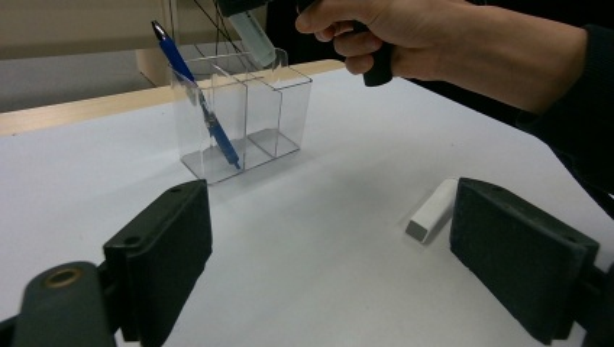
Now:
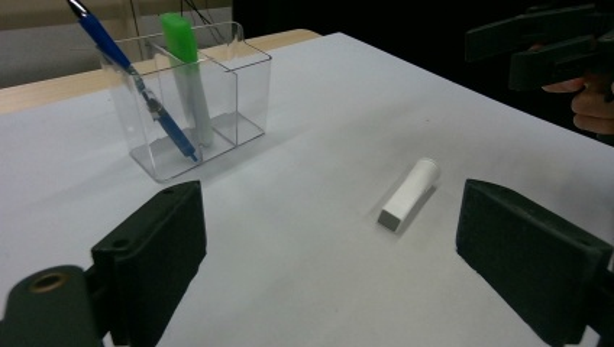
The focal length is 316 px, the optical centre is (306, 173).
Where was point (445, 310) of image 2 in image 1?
[470, 316]
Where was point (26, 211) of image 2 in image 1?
[95, 203]
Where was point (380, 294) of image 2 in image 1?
[407, 297]
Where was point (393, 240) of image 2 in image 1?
[420, 249]
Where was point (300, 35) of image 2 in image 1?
[331, 64]
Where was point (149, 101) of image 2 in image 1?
[206, 113]
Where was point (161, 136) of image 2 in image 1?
[213, 144]
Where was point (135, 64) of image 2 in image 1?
[195, 81]
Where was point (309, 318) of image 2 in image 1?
[341, 313]
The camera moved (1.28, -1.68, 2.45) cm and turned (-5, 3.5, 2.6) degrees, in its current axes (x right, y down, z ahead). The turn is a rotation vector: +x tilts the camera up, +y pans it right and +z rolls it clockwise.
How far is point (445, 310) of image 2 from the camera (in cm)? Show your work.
In image 1: (470, 316)
Lens distortion: small
Without the rotation = (470, 316) rotated by (5, -3.5, -2.6) degrees = (447, 274)
Shift in y = 274 − 310 = -36 px
Pixels from centre = 274 − 173 = 101 px
Depth = (focal length × move down − pixels from centre × move ahead) / shift = (316 × (-1.68) − 101 × 2.45) / (-36) = (-530.88 − 247.45) / (-36) = -778.33 / (-36) = 21.6 cm
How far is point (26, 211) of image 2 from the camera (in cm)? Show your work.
In image 1: (95, 203)
Lens distortion: small
Without the rotation = (95, 203) rotated by (5, -3.5, -2.6) degrees = (68, 186)
Shift in x = 68 − 26 = 42 px
Pixels from centre = 68 − 306 = -238 px
Depth = (focal length × move right − pixels from centre × move ahead) / shift = (316 × 1.28 − (-238) × 2.45) / 42 = (404.48 − (-583.1)) / 42 = 987.58 / 42 = 23.5 cm
